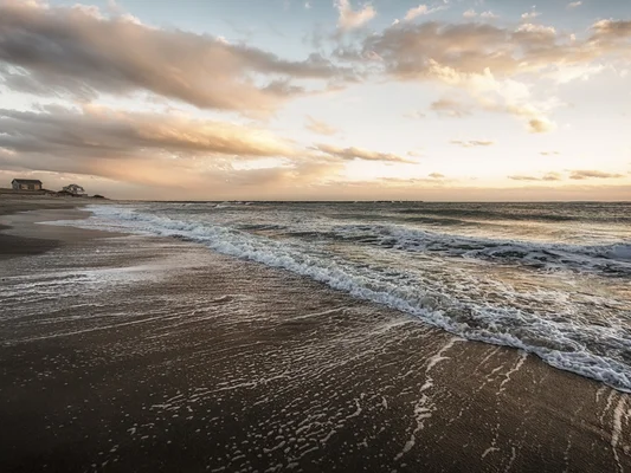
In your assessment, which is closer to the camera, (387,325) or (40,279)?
(387,325)

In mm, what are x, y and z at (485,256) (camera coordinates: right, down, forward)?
(6317, 733, 13211)

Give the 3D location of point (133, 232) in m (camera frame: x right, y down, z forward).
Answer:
(-9.43, -0.20, 18.44)

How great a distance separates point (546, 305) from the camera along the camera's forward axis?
21.9ft

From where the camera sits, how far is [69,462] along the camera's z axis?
2.41 metres

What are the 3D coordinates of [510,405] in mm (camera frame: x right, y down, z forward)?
(1884, 1629, 3439)

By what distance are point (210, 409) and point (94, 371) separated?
152 centimetres

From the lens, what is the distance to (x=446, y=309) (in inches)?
243

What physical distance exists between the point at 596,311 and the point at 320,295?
503cm

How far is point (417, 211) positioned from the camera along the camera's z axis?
49460 millimetres

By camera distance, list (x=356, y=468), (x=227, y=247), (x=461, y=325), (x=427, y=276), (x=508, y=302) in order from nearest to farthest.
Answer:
(x=356, y=468), (x=461, y=325), (x=508, y=302), (x=427, y=276), (x=227, y=247)

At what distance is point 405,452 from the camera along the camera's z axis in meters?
2.68

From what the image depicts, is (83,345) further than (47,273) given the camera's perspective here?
No

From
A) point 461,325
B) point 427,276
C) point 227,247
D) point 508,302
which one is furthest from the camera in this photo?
point 227,247

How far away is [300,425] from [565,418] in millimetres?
2439

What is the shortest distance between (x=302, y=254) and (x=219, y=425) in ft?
30.2

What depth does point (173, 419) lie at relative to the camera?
294cm

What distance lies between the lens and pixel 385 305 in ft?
21.8

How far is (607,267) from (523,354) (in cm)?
906

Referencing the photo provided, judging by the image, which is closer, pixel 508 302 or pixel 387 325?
pixel 387 325

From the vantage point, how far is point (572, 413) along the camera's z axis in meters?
3.35

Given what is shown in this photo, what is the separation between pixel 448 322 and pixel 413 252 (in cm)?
815

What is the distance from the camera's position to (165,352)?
425 centimetres
